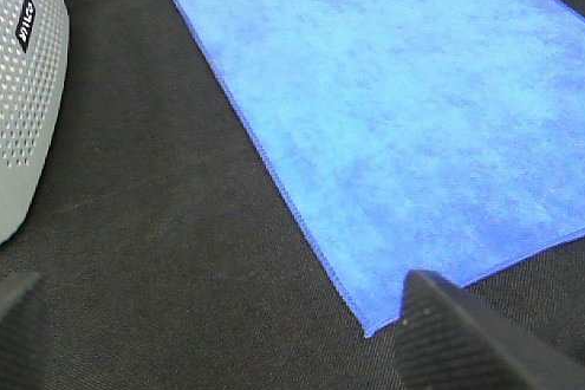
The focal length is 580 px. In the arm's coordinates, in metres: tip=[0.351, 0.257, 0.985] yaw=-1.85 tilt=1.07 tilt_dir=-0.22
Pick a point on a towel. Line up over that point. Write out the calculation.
Towel: at (402, 92)
Going straight down, the gripper lands: below the picture
Error right in the picture ≈ 0.137 m
Error up in the picture ≈ 0.322 m
Picture right, in the arm's axes = (cos(yaw), sin(yaw)) = (cos(-1.85), sin(-1.85)) = (-0.276, -0.961)
Picture up, in the arm's axes = (-sin(yaw), cos(yaw)) = (0.961, -0.276)
Move = error right × picture right + error up × picture up = 0.137 × (-0.276, -0.961) + 0.322 × (0.961, -0.276) = (0.272, -0.221) m
Goal = tip + move = (0.351, 0.257) + (0.272, -0.221) = (0.623, 0.036) m
Distance to move = √(0.272² + (-0.221)²) = 0.350 m
Lined up to begin with (within 0.02 m)? 0.350 ≥ 0.02, so no
